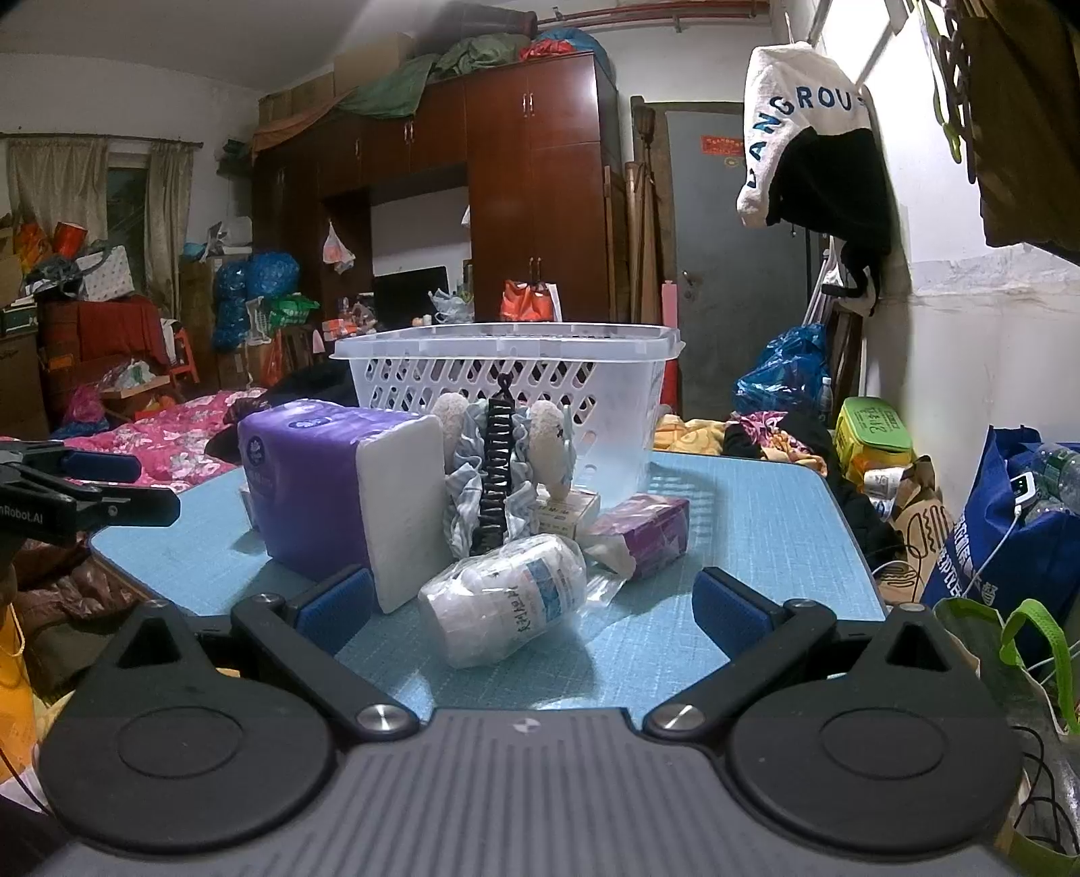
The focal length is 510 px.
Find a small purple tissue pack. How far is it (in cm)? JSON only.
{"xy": [642, 534], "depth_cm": 26.8}
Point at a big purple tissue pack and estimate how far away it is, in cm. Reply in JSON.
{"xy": [346, 485], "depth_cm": 22.5}
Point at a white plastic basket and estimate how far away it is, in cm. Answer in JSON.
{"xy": [605, 370], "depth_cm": 32.3}
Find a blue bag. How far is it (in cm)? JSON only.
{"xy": [785, 378], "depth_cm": 145.2}
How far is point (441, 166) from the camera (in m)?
2.523
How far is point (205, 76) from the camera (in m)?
2.575
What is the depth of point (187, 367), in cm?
286.8
